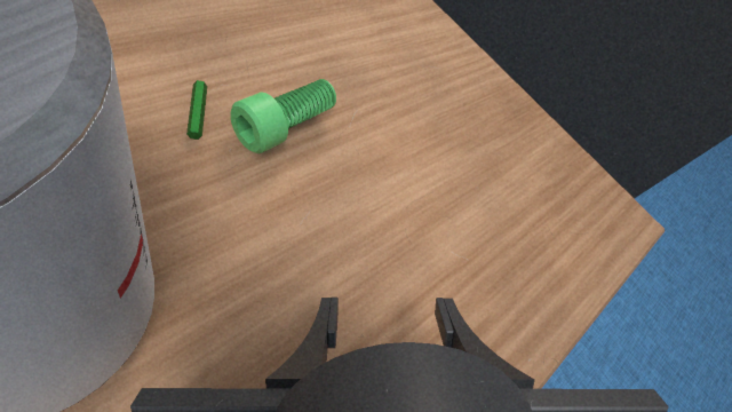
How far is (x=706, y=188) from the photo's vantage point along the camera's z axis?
1.968m

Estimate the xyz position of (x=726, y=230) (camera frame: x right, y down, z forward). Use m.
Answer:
(1.554, 0.106, 1.838)

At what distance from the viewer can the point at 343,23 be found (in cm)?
27.9

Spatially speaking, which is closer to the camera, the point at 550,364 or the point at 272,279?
the point at 272,279

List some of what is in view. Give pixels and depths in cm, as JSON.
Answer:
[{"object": "bolt", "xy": [278, 113], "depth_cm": 18.8}]

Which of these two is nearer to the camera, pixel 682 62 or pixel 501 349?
pixel 501 349

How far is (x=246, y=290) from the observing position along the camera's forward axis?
0.166 meters

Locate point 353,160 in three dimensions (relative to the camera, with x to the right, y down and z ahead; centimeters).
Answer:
(-0.6, -2.3, 21.9)

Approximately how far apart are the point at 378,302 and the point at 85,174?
5.21 inches

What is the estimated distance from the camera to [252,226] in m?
0.181

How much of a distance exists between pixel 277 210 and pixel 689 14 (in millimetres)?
540

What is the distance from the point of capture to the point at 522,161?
263mm

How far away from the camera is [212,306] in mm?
159

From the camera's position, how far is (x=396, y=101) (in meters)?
0.255

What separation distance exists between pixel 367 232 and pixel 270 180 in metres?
0.051

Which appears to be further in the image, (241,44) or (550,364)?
(241,44)

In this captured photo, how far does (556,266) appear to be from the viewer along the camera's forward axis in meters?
0.226

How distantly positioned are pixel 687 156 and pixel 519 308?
47.9 cm
